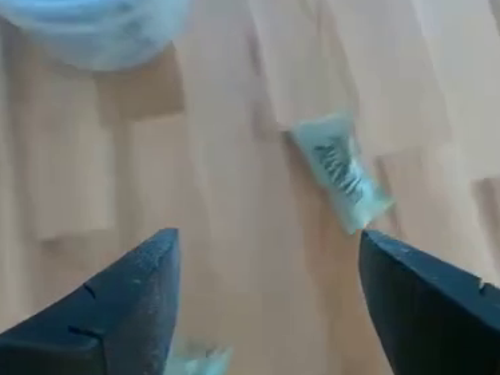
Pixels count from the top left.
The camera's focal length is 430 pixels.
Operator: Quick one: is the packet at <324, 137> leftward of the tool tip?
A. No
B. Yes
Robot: A
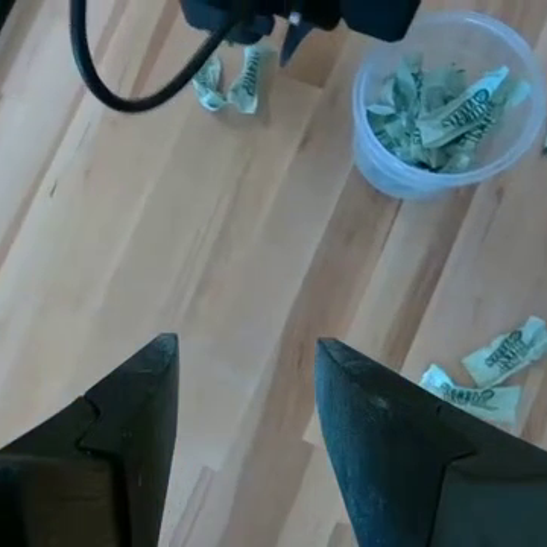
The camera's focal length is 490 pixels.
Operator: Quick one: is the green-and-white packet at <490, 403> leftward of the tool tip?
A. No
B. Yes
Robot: A
